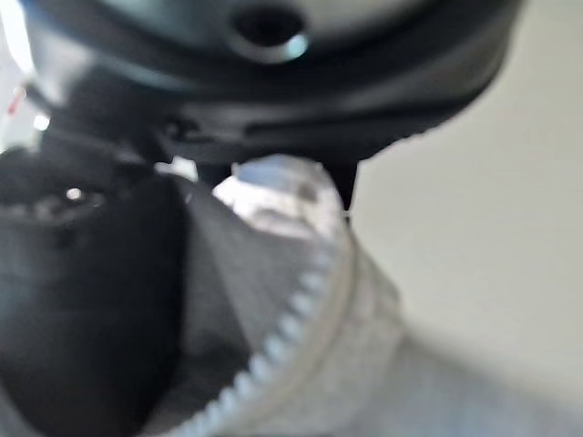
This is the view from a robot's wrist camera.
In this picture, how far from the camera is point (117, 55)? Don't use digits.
five centimetres
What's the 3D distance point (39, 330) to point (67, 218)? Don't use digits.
two centimetres
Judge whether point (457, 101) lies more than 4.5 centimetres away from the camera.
yes
